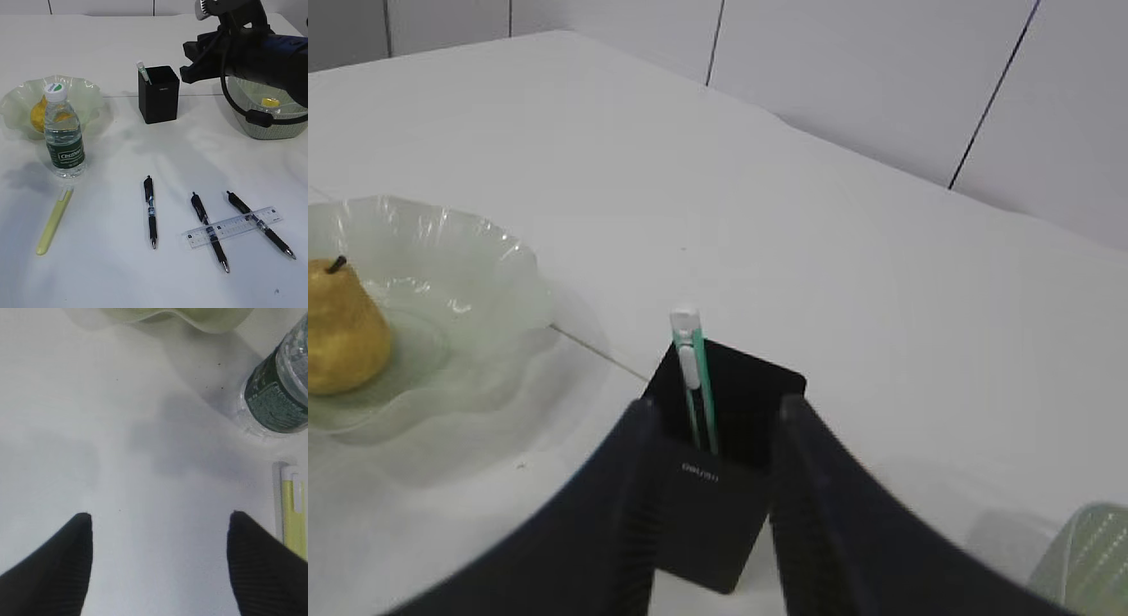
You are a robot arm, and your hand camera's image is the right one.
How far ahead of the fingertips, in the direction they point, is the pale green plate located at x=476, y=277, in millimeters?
Around 329 mm forward.

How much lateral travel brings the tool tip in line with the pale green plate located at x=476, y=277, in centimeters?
From here, 16.9 cm to the left.

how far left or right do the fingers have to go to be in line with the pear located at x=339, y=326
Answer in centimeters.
I'd say 20.7 cm to the left.

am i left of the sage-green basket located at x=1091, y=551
yes

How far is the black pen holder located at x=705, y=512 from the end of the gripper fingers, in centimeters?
Around 19.9 cm to the black pen holder located at x=705, y=512.

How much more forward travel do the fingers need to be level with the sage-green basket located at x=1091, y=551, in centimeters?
The sage-green basket located at x=1091, y=551 is 13.9 cm ahead.

